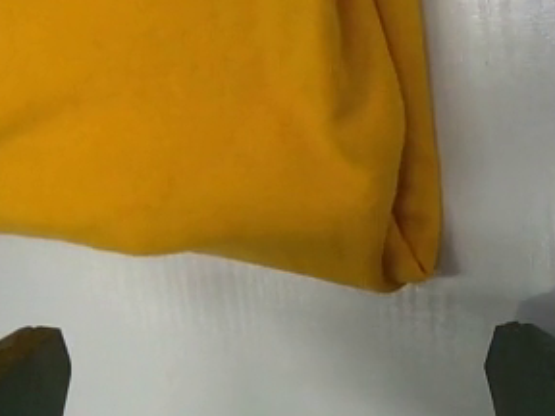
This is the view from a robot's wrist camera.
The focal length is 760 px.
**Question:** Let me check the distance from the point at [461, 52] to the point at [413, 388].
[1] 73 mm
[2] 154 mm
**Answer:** 1

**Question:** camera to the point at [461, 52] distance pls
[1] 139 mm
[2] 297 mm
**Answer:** 1

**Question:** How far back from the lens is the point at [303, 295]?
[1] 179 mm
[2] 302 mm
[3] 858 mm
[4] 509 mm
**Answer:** 1

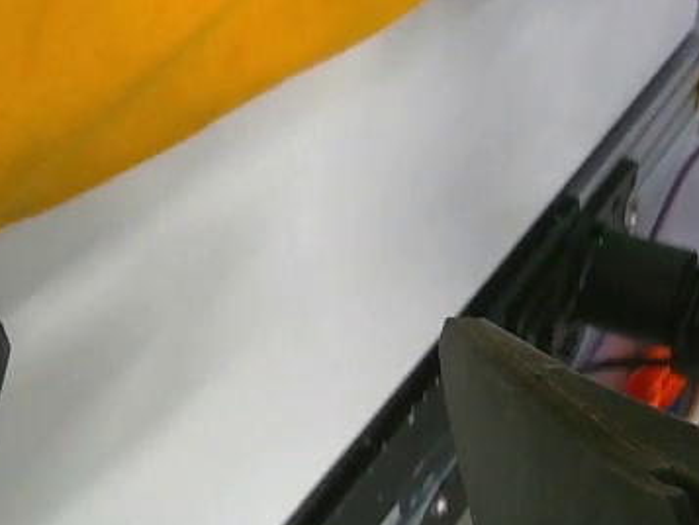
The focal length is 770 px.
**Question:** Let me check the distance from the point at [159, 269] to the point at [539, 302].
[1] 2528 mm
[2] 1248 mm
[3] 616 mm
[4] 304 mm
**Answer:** 4

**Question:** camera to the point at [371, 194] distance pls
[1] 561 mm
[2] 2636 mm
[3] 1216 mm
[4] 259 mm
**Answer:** 4

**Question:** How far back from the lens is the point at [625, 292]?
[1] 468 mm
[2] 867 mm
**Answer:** 1

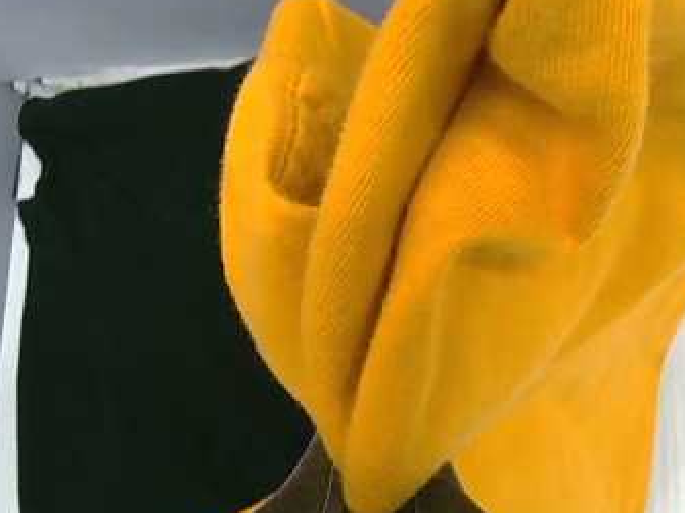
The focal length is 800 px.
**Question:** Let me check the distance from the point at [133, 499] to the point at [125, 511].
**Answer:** 7 mm

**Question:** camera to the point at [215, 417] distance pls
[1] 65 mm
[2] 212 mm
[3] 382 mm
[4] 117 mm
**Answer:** 3

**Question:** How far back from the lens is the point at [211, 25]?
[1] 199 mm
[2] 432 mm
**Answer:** 2

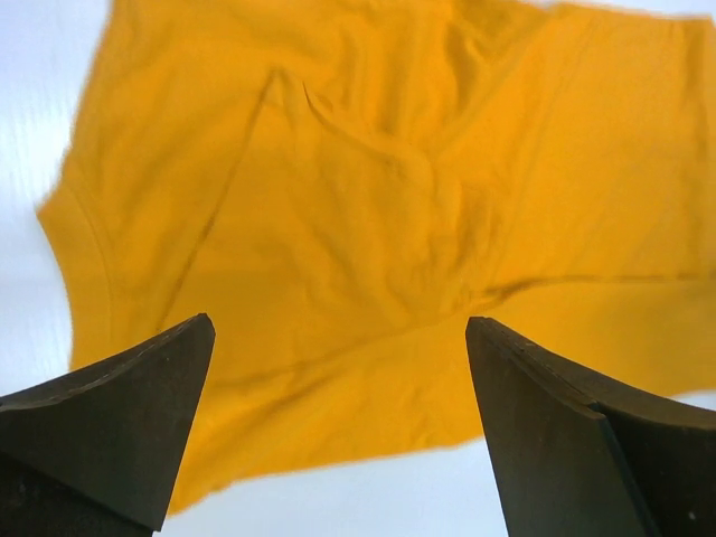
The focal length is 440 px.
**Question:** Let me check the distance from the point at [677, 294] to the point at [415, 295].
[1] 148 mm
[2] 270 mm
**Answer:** 2

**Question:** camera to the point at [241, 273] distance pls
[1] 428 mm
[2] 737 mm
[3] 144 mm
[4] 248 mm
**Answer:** 4

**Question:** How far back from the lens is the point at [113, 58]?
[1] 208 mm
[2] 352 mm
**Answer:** 1

